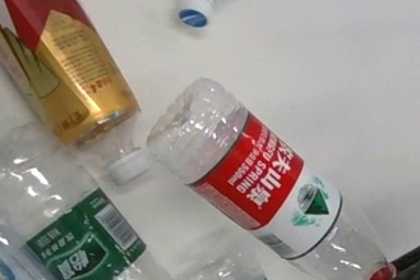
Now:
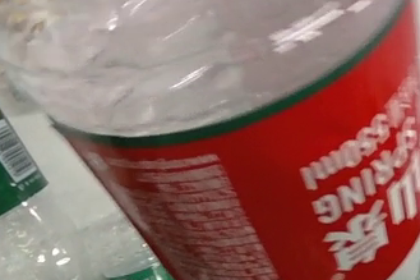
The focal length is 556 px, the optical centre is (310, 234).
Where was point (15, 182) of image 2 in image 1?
[124, 250]
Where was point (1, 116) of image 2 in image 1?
[108, 202]
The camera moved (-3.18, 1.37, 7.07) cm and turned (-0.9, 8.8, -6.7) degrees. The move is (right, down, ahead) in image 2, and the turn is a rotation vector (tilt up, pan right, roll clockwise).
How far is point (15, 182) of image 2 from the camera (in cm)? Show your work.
Same point in image 1: (124, 250)
Lens distortion: small
With the camera's turn undone = (124, 250) rotated by (0.9, -8.8, 6.7) degrees = (23, 214)
Parallax in y = 214 − 182 = 32 px
Pixels from centre = 214 − 234 = -20 px
Depth = (focal length × move down − pixels from centre × move ahead) ÷ parallax = (556 × 1.37 − (-20) × 7.07) ÷ 32 = (761.72 − (-141.4)) ÷ 32 = 903.12 ÷ 32 = 28.2 cm
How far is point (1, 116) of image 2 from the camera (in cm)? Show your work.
Same point in image 1: (108, 202)
Lens distortion: small
With the camera's turn undone = (108, 202) rotated by (0.9, -8.8, 6.7) degrees = (11, 160)
Parallax in y = 160 − 116 = 44 px
Pixels from centre = 160 − 234 = -74 px
Depth = (focal length × move down − pixels from centre × move ahead) ÷ parallax = (556 × 1.37 − (-74) × 7.07) ÷ 44 = (761.72 − (-523.18)) ÷ 44 = 1284.9 ÷ 44 = 29.2 cm
